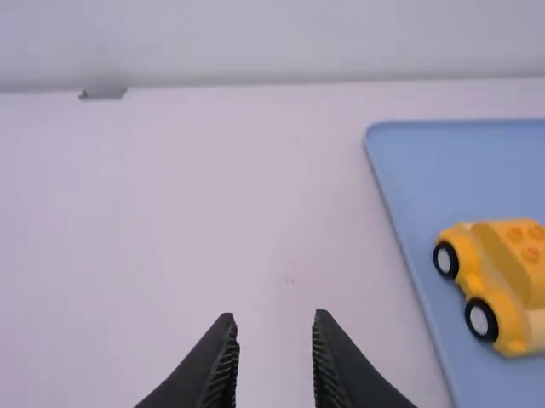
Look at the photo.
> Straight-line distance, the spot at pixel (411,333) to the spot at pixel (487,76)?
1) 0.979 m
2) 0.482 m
2
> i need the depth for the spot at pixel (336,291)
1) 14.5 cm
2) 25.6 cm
2
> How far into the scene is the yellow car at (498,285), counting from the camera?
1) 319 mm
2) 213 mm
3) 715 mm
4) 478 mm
2
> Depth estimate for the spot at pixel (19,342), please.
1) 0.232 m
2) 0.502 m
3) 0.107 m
1
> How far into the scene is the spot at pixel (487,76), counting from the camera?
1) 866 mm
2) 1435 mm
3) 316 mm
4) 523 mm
4
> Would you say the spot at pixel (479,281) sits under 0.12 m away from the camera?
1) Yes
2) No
2
